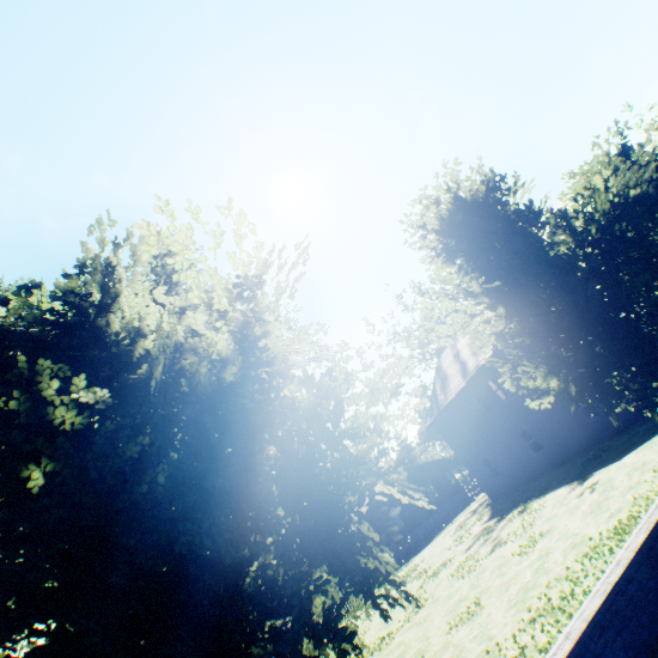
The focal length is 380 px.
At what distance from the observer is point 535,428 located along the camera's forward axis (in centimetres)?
2315

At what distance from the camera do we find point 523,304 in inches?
255

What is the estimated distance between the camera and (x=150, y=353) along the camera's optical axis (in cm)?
395

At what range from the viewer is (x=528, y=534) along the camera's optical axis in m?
14.4

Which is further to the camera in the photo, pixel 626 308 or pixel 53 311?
pixel 626 308

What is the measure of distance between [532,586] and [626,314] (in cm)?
813

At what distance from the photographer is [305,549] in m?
2.74

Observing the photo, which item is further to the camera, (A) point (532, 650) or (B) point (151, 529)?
(A) point (532, 650)

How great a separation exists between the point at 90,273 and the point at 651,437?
1811 cm

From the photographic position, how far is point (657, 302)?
598 centimetres

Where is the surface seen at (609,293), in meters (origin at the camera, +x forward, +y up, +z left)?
(5.48, 0.53, -4.18)

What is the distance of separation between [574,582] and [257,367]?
9.61 metres

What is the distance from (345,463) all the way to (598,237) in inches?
215

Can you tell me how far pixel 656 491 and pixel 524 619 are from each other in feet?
15.2

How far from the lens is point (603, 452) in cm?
1704

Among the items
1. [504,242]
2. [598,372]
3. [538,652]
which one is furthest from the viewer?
[538,652]

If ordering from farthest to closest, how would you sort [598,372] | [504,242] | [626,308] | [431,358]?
[431,358], [504,242], [598,372], [626,308]

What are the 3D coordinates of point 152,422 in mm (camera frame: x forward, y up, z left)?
(3972, -927, 1750)

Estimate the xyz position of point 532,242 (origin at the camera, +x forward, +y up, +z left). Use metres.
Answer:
(7.17, 1.69, -3.98)

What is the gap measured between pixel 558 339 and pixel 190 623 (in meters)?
6.26

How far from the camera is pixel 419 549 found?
32.2 meters

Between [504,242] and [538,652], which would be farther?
[538,652]

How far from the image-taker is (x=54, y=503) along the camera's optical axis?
250 centimetres
